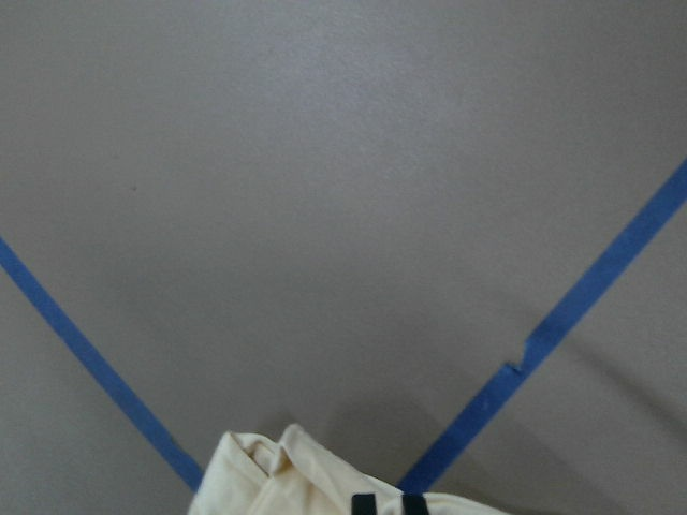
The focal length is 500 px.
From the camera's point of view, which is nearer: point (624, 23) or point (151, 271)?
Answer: Point (624, 23)
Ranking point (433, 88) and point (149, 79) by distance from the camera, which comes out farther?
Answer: Point (149, 79)
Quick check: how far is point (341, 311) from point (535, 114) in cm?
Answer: 11.7 cm
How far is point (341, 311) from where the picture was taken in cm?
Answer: 21.6 cm
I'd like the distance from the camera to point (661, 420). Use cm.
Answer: 17.9 cm
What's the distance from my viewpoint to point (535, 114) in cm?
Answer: 20.9 cm
